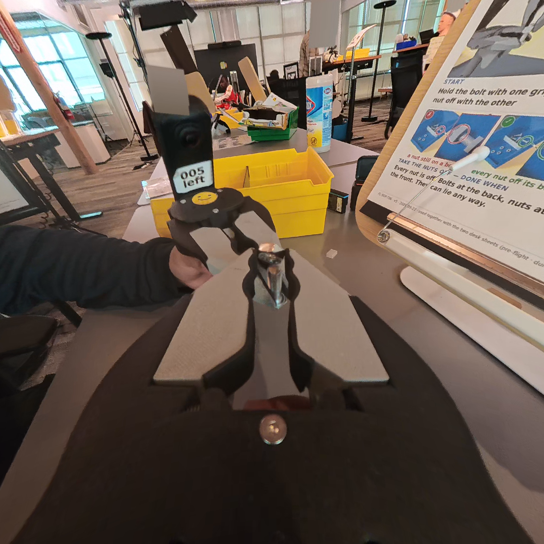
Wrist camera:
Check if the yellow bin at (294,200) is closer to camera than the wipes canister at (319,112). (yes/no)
Yes.
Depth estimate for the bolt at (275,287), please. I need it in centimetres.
15.3 centimetres.
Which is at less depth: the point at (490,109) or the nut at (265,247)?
The nut at (265,247).
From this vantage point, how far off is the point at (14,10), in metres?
3.846 metres.
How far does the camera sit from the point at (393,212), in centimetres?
23.3 centimetres.
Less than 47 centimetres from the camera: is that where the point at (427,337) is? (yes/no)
Yes.
